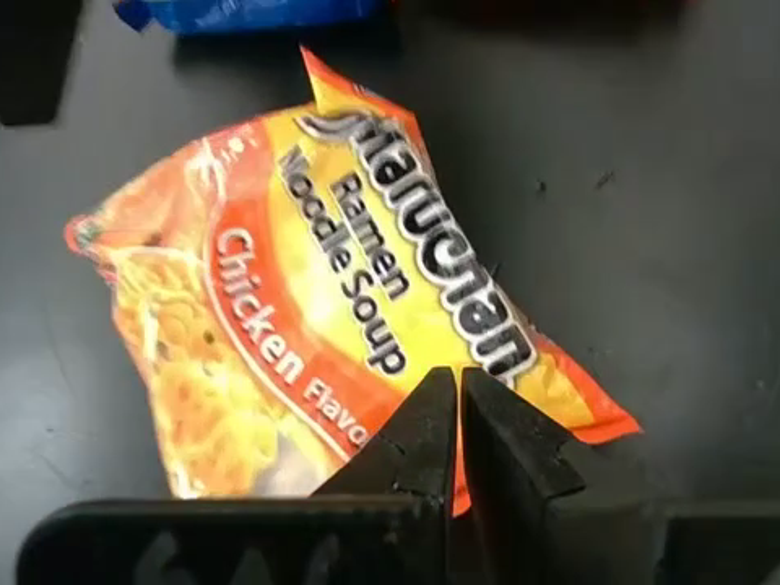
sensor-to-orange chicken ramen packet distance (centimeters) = 13
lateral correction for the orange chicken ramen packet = left
